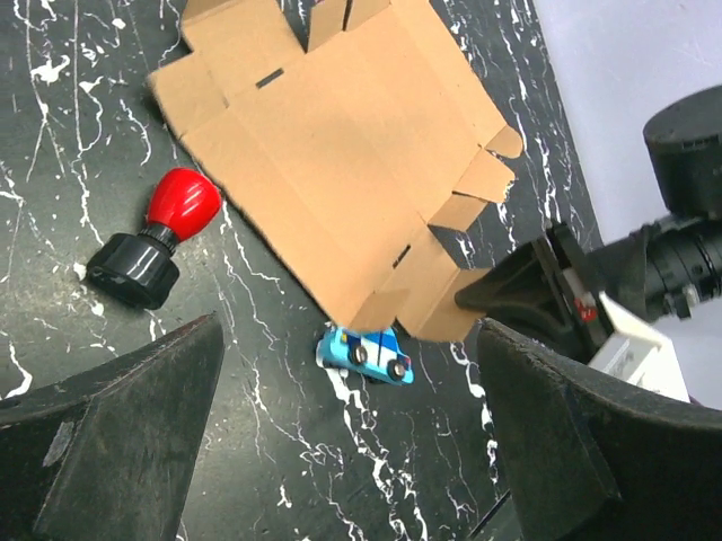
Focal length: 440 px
Estimate the distance between the camera and the point at <443, 201>. Report lengths in cm.
The z-distance from the camera to the point at <443, 201> is 42.5 centimetres.

quick q: the point at <574, 471> under 10 centimetres from the cam? Answer yes or no.
yes

What's the depth to the point at <116, 169>? Report lengths in cm.
The estimated depth of the point at <116, 169> from the camera is 25.1 centimetres.

Let me know how far beyond the point at <349, 185> the point at <513, 95> sits along the viewing direction. Report lengths in cm.
The distance from the camera to the point at <513, 95> minus the distance to the point at <349, 185> comes out to 20.1 centimetres.

Depth comparison between the point at <320, 227> and the point at <517, 91>: which is farther?
Between the point at <517, 91> and the point at <320, 227>, the one that lies farther from the camera is the point at <517, 91>.

